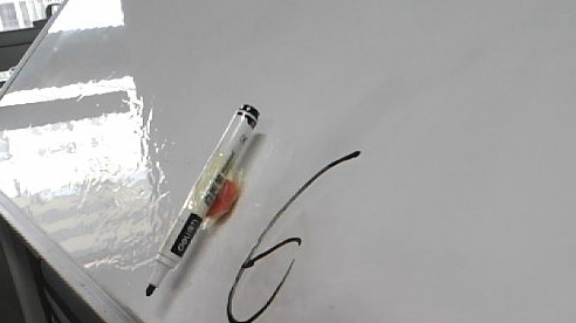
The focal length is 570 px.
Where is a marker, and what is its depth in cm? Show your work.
Position in the image: (237, 136)
Edges: (147, 295), (252, 107)
Apparent size = sqrt((252 - 147)^2 + (295 - 107)^2) = 215 px
Real size ≈ 13.8 cm
Distance = focal length * real size / apparent size = 570 * 13.8 / 215 = 36.6 cm
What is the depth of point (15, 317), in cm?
109.5
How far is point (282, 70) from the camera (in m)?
0.41
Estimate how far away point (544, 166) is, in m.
0.25
